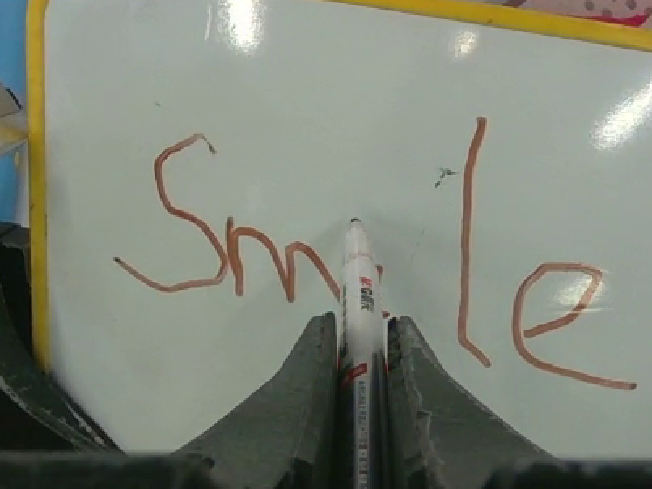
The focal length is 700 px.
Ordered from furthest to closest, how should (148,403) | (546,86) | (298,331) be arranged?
(148,403)
(298,331)
(546,86)

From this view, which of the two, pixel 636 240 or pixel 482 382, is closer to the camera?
pixel 636 240

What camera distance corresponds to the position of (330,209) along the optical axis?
222mm

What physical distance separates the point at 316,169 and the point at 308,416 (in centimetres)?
13.6

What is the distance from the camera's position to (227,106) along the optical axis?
220 millimetres

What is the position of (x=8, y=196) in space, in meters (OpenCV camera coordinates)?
(-0.209, -0.032, 0.476)

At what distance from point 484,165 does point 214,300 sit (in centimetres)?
10.2

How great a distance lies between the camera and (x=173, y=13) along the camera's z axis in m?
0.216

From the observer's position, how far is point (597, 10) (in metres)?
0.501

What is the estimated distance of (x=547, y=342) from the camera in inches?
8.62

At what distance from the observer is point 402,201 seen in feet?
0.708

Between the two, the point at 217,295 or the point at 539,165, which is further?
the point at 217,295

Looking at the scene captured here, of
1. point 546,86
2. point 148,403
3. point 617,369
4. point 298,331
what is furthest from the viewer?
point 148,403

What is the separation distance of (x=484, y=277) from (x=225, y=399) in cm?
10.2

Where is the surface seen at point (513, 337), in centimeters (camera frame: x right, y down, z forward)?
(6.1, 3.0, 22.1)

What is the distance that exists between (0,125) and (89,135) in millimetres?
27

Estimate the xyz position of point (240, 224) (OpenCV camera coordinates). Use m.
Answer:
(-0.028, -0.007, 0.232)

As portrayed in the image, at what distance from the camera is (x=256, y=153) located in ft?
0.731

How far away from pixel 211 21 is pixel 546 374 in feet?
0.501

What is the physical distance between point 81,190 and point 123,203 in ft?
0.049

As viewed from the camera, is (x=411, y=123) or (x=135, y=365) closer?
(x=411, y=123)

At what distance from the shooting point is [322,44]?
0.681 ft

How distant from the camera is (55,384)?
259mm
